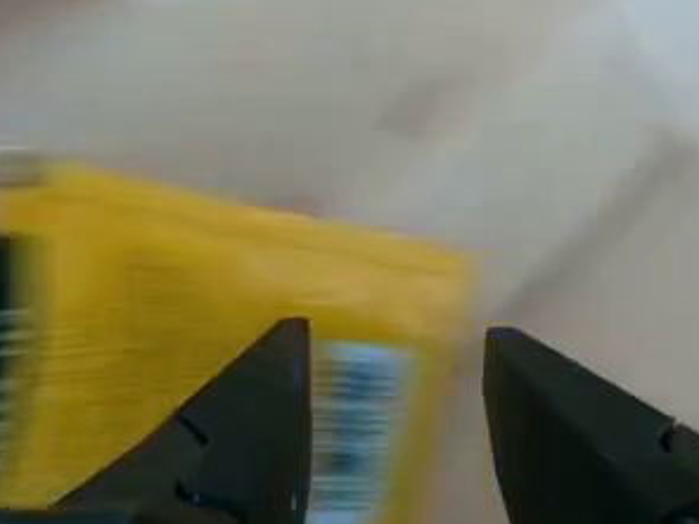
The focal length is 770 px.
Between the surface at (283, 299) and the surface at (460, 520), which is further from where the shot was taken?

From the camera's viewpoint, the farther of the surface at (460, 520) and the surface at (283, 299) is the surface at (460, 520).

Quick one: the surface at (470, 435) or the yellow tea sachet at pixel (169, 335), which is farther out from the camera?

Out of the yellow tea sachet at pixel (169, 335) and the surface at (470, 435), the one further from the camera is the surface at (470, 435).

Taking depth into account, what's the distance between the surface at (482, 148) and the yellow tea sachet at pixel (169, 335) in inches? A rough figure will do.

The Euclidean distance from the surface at (482, 148) to the yellow tea sachet at pixel (169, 335) measures 2 inches.

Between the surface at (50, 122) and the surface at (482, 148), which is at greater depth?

Depth comparison of the surface at (50, 122) and the surface at (482, 148): the farther is the surface at (482, 148).

